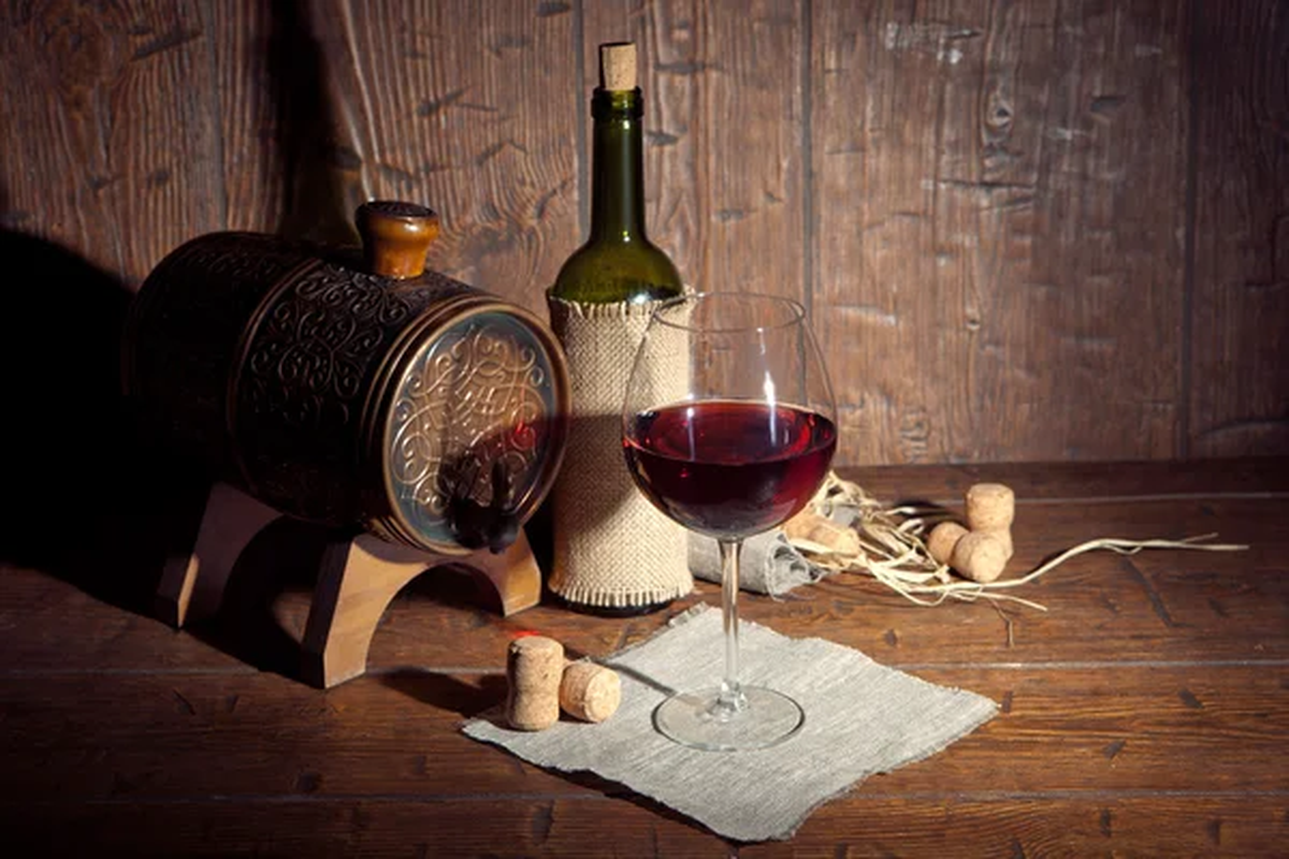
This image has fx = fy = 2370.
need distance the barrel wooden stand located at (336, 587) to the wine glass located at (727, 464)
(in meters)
Approx. 0.24 metres.
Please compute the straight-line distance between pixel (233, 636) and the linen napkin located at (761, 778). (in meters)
Approx. 0.33 metres.
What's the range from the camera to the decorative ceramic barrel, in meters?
Approx. 1.17 metres.
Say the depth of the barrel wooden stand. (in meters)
Approx. 1.22 metres.
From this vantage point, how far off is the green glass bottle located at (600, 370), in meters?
Approx. 1.28 metres.
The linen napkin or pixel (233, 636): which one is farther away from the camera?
Pixel (233, 636).
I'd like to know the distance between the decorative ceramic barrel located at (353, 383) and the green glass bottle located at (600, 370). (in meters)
Approx. 0.16 metres.
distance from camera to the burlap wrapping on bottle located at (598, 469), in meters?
Approx. 1.29 metres.
